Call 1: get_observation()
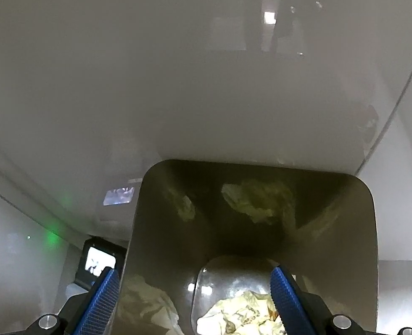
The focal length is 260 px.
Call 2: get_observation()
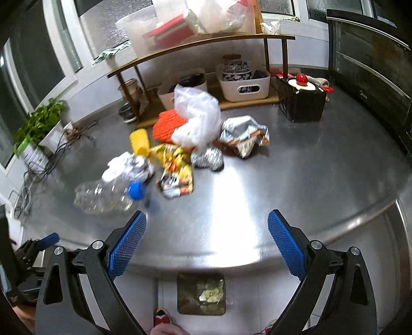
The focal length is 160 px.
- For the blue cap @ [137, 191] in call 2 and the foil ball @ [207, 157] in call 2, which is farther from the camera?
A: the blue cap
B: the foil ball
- B
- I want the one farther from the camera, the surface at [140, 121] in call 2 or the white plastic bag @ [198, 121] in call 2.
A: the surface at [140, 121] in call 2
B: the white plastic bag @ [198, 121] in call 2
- A
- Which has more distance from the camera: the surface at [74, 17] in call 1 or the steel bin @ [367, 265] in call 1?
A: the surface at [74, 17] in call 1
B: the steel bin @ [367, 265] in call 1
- B
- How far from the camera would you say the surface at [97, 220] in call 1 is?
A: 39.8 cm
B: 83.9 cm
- A
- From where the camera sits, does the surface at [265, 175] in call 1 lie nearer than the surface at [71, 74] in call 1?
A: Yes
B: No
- B
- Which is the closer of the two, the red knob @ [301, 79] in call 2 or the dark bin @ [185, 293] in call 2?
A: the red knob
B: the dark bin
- A
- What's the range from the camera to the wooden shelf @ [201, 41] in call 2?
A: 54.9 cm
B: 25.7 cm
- B
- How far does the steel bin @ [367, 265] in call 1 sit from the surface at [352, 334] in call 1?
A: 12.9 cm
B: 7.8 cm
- A
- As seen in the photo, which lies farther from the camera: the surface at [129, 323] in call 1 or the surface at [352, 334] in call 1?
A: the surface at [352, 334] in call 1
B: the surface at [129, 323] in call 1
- B
